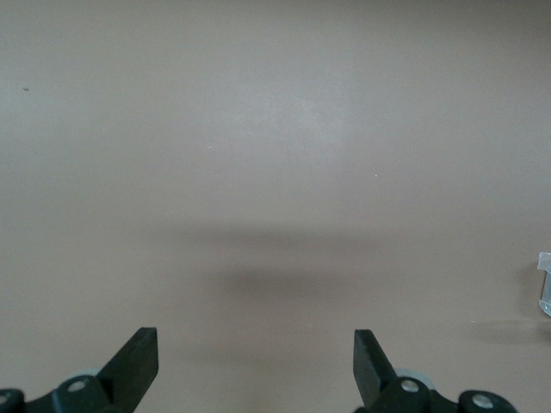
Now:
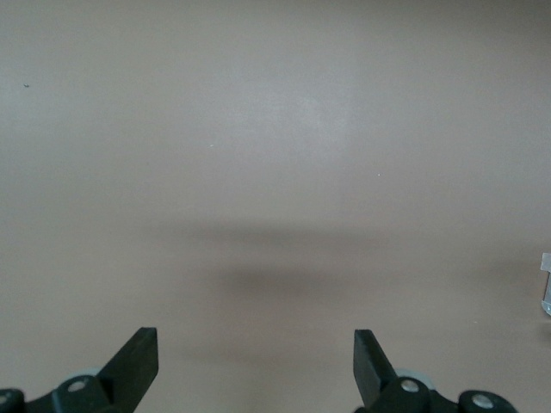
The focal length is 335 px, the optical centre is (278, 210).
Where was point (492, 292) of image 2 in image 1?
[490, 292]
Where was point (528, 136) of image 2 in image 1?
[524, 136]
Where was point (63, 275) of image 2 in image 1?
[63, 277]
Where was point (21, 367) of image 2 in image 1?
[21, 369]
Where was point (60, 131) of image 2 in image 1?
[60, 134]
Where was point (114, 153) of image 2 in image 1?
[114, 155]
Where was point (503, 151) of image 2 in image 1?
[499, 151]
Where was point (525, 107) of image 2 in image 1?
[521, 107]
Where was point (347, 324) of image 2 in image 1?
[347, 325]
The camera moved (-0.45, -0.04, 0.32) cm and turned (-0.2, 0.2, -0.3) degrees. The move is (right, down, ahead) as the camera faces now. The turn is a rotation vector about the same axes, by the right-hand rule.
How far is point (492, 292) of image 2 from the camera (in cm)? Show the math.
Same point in image 1: (490, 292)
Lens distortion: small
With the camera's turn undone = (490, 292) rotated by (0.2, -0.2, 0.3) degrees = (488, 292)
Parallax in x = 488 - 492 = -4 px, too small to triangulate
Depth by eye ≈ 56.3 cm
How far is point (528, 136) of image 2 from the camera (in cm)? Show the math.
Same point in image 1: (524, 136)
Lens distortion: small
With the camera's turn undone = (524, 136) rotated by (0.2, -0.2, 0.3) degrees = (523, 136)
Parallax in x = 523 - 528 = -5 px, too small to triangulate
Depth by eye ≈ 52.4 cm
